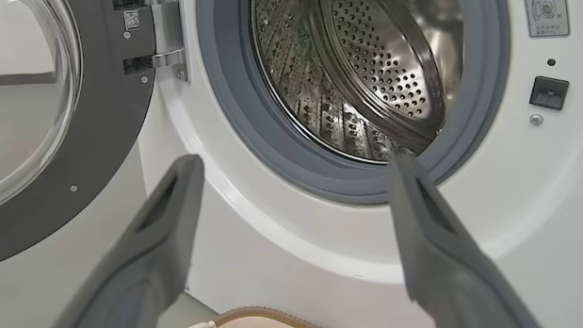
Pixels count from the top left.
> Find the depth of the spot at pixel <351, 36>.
0.802 m
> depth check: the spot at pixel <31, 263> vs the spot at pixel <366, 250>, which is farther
the spot at pixel <31, 263>
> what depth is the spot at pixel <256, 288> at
0.634 m
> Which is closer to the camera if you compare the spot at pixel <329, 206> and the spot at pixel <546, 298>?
the spot at pixel <546, 298>
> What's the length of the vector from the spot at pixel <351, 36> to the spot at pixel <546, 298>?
0.546 m
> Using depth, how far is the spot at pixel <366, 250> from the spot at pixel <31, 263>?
0.689 m
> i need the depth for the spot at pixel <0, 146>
0.463 m
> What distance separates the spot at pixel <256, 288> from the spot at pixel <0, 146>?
0.356 m
